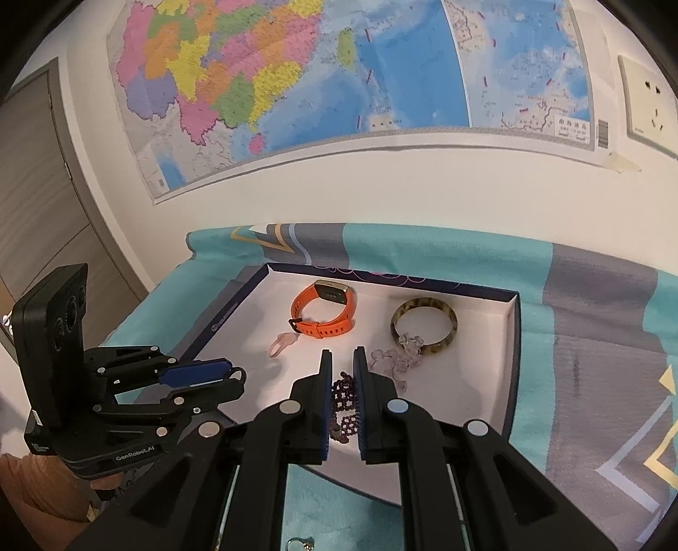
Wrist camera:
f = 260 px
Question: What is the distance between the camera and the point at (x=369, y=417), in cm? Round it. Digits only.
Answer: 7

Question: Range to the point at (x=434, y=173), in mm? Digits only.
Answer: 239

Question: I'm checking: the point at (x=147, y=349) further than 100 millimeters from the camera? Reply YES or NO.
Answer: YES

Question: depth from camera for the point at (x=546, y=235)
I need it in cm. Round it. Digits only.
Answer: 21

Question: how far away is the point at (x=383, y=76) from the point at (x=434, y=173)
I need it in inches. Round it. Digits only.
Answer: 5

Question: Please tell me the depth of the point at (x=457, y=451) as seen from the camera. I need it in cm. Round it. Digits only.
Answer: 6

